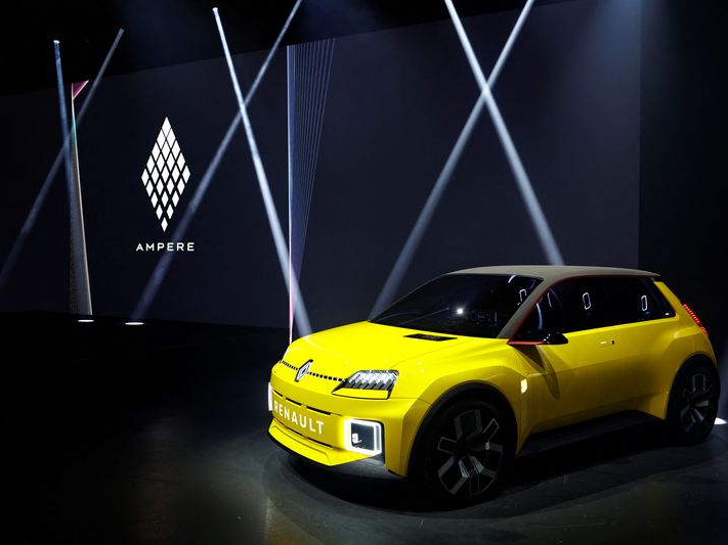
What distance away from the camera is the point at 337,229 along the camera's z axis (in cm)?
1027

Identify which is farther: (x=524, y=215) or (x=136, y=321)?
(x=136, y=321)

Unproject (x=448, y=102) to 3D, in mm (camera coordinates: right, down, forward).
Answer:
(1156, -2313, 9237)

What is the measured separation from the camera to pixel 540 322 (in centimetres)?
437

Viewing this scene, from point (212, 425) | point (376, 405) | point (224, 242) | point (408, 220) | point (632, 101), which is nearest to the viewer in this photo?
point (376, 405)

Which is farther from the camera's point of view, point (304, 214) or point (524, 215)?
point (304, 214)

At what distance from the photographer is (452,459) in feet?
12.3

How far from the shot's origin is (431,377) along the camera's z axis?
145 inches

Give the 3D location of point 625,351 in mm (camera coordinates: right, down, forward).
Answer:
(1740, 526, 4534)

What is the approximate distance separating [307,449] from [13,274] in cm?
1279

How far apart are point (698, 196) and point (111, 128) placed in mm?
10285

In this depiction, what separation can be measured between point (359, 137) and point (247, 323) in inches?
147

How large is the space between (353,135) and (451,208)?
6.45 feet

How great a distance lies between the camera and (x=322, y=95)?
10.3 m

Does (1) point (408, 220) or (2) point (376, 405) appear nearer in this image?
(2) point (376, 405)

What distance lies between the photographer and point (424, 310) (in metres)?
4.97

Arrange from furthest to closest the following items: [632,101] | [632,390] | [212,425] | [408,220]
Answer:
[408,220]
[632,101]
[212,425]
[632,390]

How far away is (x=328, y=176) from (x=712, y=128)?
520 cm

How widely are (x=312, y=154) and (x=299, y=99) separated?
0.92 m

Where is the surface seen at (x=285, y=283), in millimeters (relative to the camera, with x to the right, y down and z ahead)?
(-1275, 182, 10951)

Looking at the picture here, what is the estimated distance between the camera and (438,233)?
9353 millimetres

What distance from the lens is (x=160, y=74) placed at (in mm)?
12243

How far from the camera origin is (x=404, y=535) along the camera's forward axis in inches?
136
